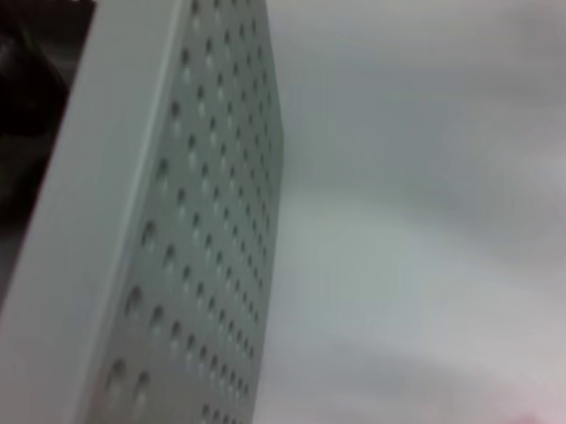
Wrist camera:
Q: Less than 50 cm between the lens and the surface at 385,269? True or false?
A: True
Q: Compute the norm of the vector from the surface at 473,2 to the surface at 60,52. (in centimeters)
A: 16.8 cm
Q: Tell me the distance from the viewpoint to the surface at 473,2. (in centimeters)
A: 25.3 cm
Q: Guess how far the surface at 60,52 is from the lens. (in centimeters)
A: 26.0 cm
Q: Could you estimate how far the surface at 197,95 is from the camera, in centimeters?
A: 11.0 cm
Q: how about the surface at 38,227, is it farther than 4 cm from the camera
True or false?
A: True
